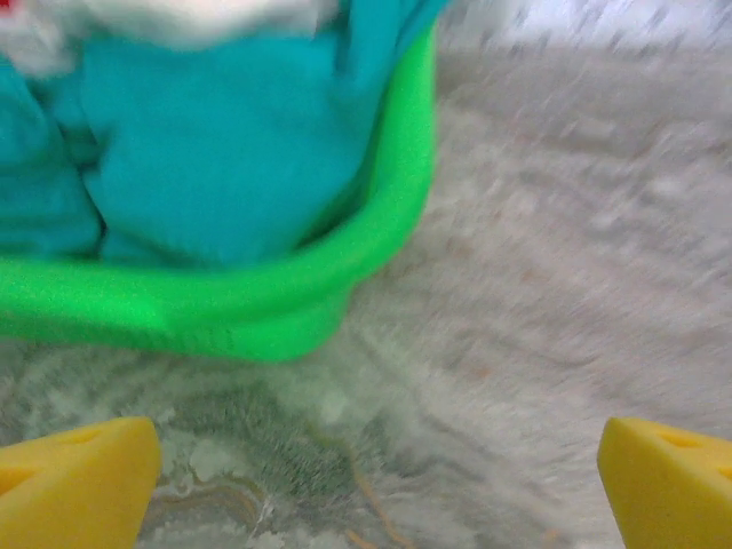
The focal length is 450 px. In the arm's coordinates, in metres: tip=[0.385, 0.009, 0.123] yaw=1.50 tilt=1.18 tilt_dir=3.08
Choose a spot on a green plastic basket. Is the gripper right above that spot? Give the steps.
Green plastic basket: pixel (272, 311)
Going straight down, the gripper lands at: (382, 542)
Offset right in the image ≈ -0.026 m
Offset up in the image ≈ 0.034 m
Image right, in the arm's axes = (cos(yaw), sin(yaw)) = (cos(1.50), sin(1.50)) = (0.071, 0.997)
Image up, in the arm's axes = (-sin(yaw), cos(yaw)) = (-0.997, 0.071)
Move = offset right × image right + offset up × image up = -0.026 × (0.071, 0.997) + 0.034 × (-0.997, 0.071) = (-0.036, -0.024) m
Target = tip + move = (0.385, 0.009) + (-0.036, -0.024) = (0.349, -0.015) m
Distance to move = √((-0.036)² + (-0.024)²) = 0.043 m
Lined up (within 0.02 m)? 0.043 ≥ 0.02, so no
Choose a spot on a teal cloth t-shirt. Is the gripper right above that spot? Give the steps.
Teal cloth t-shirt: pixel (212, 154)
Going straight down, the gripper lands at: (382, 542)
Offset right in the image ≈ -0.063 m
Offset up in the image ≈ 0.113 m
Image right, in the arm's axes = (cos(yaw), sin(yaw)) = (cos(1.50), sin(1.50)) = (0.071, 0.997)
Image up, in the arm's axes = (-sin(yaw), cos(yaw)) = (-0.997, 0.071)
Move = offset right × image right + offset up × image up = -0.063 × (0.071, 0.997) + 0.113 × (-0.997, 0.071) = (-0.117, -0.055) m
Target = tip + move = (0.385, 0.009) + (-0.117, -0.055) = (0.268, -0.046) m
Distance to move = √((-0.117)² + (-0.055)²) = 0.129 m
Lined up (within 0.02 m)? 0.129 ≥ 0.02, so no
